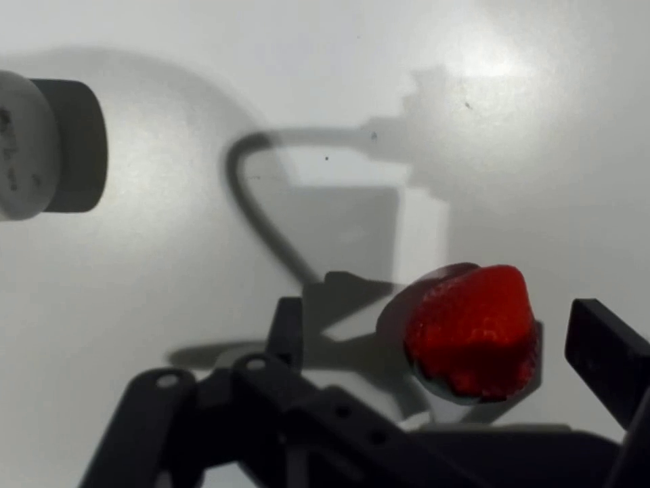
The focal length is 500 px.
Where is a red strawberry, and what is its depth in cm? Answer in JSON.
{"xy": [477, 321], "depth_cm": 15.8}
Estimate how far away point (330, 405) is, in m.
0.093
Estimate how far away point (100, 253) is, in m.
0.187
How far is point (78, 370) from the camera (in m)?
0.195
